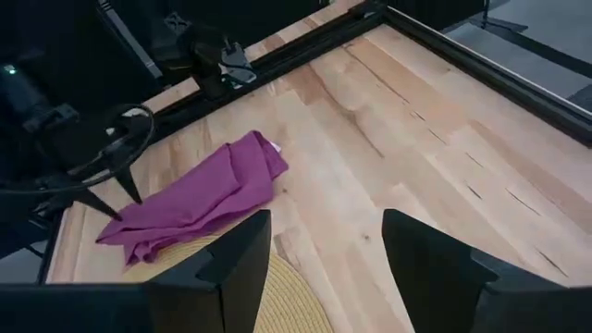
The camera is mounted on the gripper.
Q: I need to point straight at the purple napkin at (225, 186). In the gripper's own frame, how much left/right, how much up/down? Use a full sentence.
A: The gripper should go 11.6 centimeters to the left and 12.7 centimeters down.
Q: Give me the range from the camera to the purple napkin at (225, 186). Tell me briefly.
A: Its depth is about 44.5 centimeters.
